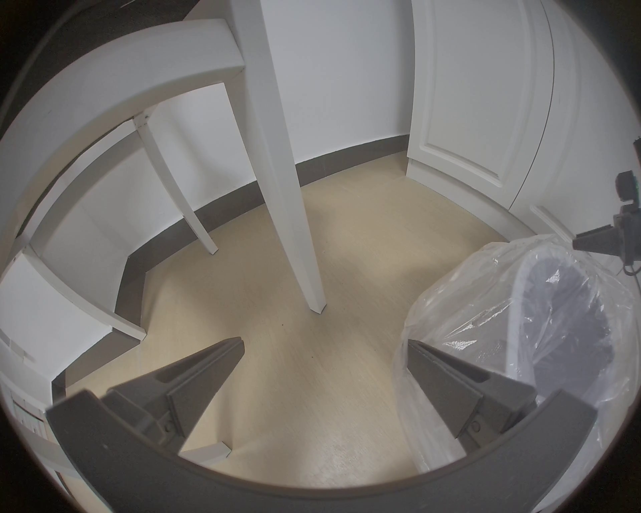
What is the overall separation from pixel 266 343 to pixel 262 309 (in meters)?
0.073

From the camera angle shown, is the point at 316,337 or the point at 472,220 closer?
the point at 316,337

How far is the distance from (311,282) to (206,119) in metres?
0.508

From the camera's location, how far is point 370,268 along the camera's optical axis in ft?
1.243

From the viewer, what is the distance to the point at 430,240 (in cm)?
40.7

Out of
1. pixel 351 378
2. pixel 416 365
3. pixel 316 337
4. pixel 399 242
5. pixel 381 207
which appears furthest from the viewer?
pixel 381 207

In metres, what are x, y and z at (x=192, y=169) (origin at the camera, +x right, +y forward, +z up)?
(-0.368, 0.396, 0.255)

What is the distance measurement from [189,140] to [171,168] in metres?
0.093

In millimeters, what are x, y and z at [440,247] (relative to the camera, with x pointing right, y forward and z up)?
(314, 389, 25)

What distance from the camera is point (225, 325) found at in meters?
0.328

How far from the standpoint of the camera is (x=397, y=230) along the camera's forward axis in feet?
1.450

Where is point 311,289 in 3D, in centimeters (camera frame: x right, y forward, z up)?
(-1.3, 26.1, -4.9)

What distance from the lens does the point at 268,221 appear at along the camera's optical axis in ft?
1.741

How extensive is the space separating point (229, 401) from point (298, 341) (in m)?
0.174

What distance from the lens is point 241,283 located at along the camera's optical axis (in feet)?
1.291

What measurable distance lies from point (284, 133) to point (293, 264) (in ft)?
0.490

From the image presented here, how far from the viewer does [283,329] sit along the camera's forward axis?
0.314 meters

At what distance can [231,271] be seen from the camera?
420 mm

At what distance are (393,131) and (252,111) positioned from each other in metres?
0.889

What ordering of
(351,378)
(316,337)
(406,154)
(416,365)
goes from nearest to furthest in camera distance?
(416,365) → (351,378) → (316,337) → (406,154)

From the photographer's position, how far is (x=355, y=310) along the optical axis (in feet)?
1.059

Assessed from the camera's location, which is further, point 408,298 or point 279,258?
point 279,258

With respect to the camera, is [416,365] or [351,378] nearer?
[416,365]
